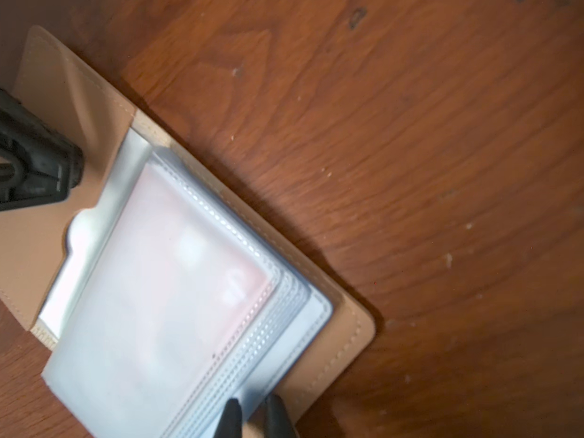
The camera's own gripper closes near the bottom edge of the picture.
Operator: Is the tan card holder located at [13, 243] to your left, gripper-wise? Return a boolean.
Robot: True
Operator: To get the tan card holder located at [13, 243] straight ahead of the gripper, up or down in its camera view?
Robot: Up.
